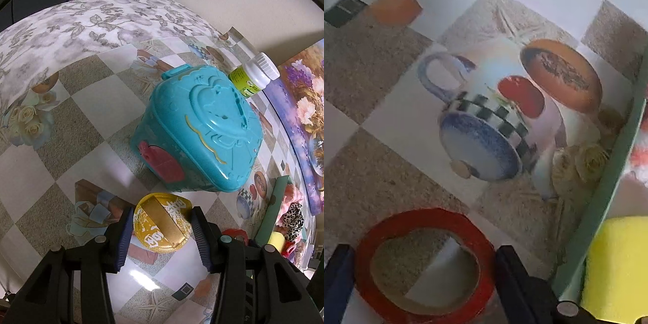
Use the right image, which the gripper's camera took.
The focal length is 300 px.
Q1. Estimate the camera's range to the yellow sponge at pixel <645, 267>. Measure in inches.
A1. Around 4.2 inches.

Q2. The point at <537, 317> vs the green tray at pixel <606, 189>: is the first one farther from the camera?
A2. No.

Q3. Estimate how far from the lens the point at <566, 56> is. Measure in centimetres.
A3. Around 16.5 centimetres.

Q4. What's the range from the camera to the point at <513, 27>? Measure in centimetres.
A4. Around 16.4 centimetres.

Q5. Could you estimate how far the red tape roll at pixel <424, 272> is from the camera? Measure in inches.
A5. Around 4.8 inches.

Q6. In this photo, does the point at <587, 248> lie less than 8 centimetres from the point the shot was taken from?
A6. No.

